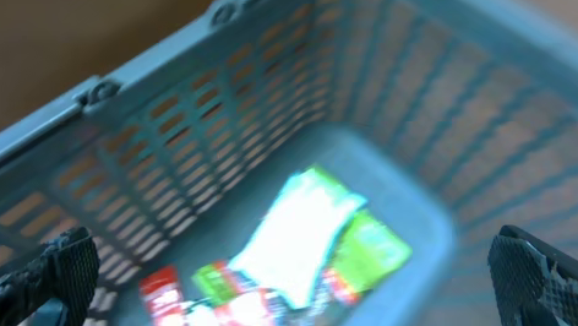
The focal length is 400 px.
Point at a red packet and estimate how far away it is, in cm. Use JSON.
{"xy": [161, 291], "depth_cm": 40.5}
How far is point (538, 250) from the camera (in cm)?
7.8
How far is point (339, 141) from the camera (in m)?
0.511
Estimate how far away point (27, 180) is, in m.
0.226
